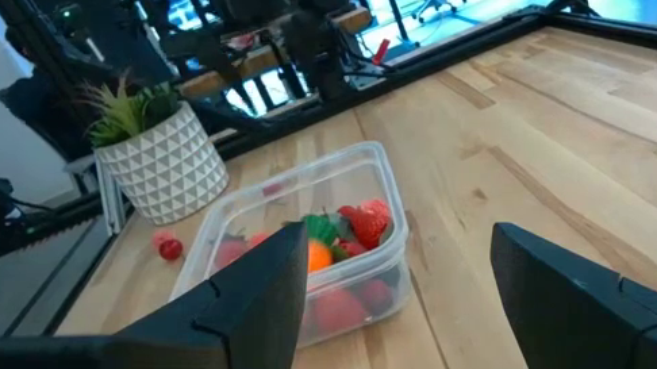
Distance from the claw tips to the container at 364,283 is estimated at 19.3 centimetres.
